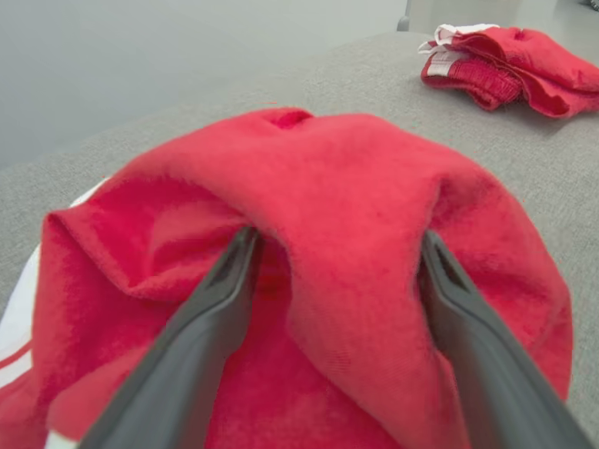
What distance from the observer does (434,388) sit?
84 millimetres

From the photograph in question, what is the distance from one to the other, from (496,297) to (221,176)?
3.49 inches

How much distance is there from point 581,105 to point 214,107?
339 mm

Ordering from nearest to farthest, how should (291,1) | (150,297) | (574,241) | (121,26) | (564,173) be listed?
1. (150,297)
2. (574,241)
3. (564,173)
4. (121,26)
5. (291,1)

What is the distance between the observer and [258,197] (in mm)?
92

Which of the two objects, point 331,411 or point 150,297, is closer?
point 331,411

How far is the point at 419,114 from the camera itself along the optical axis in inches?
13.21

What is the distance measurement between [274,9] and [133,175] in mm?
694

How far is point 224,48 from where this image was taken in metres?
0.671

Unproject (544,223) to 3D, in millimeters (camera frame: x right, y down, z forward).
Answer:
(164, -1, 240)

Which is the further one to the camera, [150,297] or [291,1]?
[291,1]

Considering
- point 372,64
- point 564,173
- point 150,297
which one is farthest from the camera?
point 372,64

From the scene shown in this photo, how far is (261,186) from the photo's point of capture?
94 millimetres

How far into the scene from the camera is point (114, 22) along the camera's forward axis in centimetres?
54.0

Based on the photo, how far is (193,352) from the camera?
2.72 inches

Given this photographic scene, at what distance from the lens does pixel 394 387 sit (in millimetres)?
80

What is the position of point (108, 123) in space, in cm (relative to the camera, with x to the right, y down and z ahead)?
(-30.1, -16.1, 61.2)

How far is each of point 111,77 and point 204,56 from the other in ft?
0.526

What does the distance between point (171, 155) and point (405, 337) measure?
3.15 inches

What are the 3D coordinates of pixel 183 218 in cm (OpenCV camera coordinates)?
(-3.4, -0.2, 11.3)

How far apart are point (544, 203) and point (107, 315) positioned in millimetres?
272

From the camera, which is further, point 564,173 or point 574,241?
point 564,173

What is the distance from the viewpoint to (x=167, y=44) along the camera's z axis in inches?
23.82
